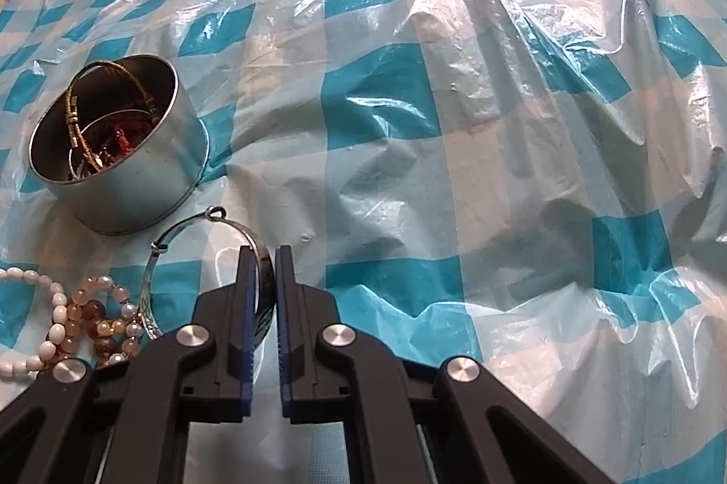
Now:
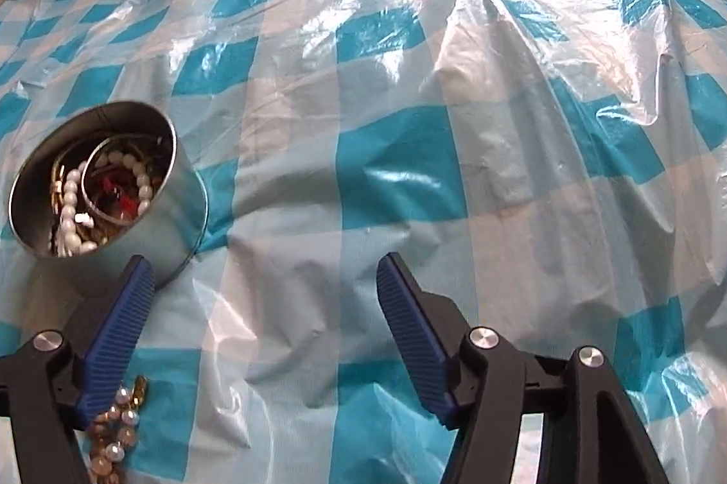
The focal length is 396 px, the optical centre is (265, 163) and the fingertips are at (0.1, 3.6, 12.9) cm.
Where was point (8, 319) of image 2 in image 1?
[25, 260]
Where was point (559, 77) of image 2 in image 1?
[526, 18]
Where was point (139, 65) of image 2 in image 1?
[147, 34]
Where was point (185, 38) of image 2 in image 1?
[189, 10]
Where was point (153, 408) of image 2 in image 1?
[156, 318]
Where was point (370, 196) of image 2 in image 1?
[351, 119]
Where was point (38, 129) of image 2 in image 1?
[54, 96]
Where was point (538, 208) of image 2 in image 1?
[505, 122]
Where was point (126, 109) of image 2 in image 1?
[135, 64]
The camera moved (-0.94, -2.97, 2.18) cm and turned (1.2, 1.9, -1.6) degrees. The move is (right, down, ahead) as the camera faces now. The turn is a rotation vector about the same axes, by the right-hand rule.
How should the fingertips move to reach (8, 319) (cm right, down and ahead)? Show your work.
In image 1: (25, 260)
Lens distortion: too large to triangulate
Estimated depth ≈ 17.7 cm
Right of the camera ≈ -14.6 cm
Down from the camera ≈ 8.9 cm
Offset = (right, down, depth) − fingertips = (-14.6, 8.9, 17.7) − (0.1, 3.6, 12.9) = (-14.7, 5.3, 4.8) cm
Between the fingers? no
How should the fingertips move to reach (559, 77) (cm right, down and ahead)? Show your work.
In image 1: (526, 18)
Lens distortion: too large to triangulate
Estimated depth ≈ 14.5 cm
Right of the camera ≈ 13.8 cm
Down from the camera ≈ -4.1 cm
Offset = (right, down, depth) − fingertips = (13.8, -4.1, 14.5) − (0.1, 3.6, 12.9) = (13.7, -7.7, 1.6) cm
Between the fingers? no
